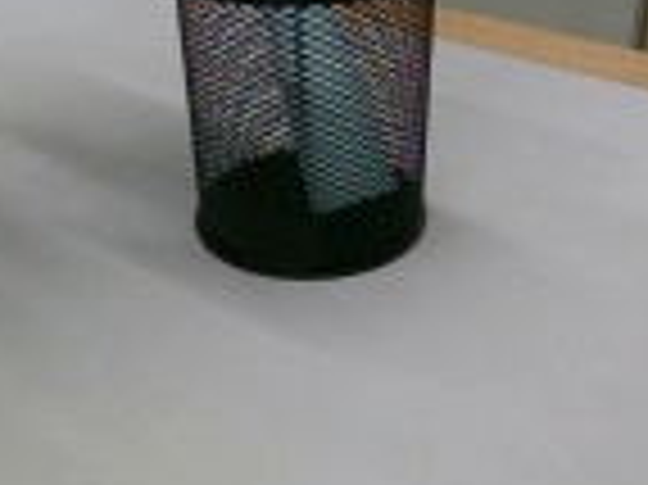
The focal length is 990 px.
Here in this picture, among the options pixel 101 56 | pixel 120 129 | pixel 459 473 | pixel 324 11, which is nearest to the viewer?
pixel 459 473

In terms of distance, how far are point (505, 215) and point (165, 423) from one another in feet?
0.508

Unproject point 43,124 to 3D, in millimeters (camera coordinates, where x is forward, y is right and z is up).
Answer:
(435, -126, 53)

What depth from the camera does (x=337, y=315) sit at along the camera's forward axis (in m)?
0.309

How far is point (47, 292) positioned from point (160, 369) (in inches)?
2.38

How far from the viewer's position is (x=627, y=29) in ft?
5.073

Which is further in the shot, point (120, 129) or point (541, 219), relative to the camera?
point (120, 129)

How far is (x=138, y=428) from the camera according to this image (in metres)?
0.265

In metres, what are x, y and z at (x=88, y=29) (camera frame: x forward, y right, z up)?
(0.542, -0.131, 0.118)

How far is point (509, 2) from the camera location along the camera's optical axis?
1647 mm

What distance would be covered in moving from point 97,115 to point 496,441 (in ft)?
0.854

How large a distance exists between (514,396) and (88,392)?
0.120 m

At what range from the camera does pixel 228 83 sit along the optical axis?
0.972 ft

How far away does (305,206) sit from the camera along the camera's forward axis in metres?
0.314

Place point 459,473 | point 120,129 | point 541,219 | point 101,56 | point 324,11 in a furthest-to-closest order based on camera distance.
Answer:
point 101,56 → point 120,129 → point 541,219 → point 324,11 → point 459,473

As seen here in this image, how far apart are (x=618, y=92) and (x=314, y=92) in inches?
8.35

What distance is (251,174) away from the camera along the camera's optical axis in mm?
311

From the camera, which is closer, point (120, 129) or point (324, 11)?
point (324, 11)

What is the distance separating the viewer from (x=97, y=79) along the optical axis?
1.569 ft

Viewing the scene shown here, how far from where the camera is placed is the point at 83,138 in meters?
0.422

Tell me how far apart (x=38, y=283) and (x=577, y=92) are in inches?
10.21

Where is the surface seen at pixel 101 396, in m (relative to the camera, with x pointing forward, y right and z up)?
(0.276, -0.063, -0.044)
